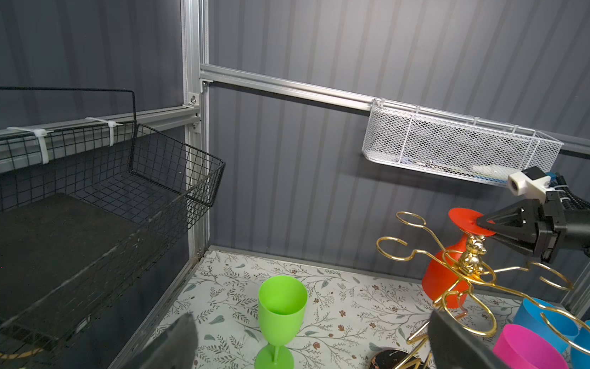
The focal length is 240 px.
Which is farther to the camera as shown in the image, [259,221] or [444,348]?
[259,221]

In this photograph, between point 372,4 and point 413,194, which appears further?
point 413,194

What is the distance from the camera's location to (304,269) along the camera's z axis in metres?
0.700

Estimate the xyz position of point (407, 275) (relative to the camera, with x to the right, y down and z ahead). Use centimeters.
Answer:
(36.9, 27.8, 74.4)

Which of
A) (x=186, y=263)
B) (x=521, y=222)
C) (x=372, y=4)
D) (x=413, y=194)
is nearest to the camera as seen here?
(x=521, y=222)

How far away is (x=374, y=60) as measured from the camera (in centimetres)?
55.2

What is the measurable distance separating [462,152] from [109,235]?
610 millimetres

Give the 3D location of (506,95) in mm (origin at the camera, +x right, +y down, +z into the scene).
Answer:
(509, -199, 537)

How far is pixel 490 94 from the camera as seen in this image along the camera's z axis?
54.1 centimetres

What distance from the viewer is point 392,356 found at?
0.468 meters

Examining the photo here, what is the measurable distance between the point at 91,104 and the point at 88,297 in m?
0.262

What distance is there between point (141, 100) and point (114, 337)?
1.379 ft

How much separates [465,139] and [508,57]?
233mm

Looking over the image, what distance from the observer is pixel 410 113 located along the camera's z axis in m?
0.460

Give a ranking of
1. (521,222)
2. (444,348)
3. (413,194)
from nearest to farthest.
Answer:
(444,348)
(521,222)
(413,194)

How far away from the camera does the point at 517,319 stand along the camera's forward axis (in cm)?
43.9

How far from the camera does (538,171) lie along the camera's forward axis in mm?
372

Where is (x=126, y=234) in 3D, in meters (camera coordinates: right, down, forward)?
(-0.198, 0.055, 0.298)

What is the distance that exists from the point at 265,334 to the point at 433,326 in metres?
0.370

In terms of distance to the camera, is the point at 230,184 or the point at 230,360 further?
the point at 230,184

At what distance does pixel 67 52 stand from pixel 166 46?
0.694ft

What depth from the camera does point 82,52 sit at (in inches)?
13.45

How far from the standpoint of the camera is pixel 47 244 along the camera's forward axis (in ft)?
0.824
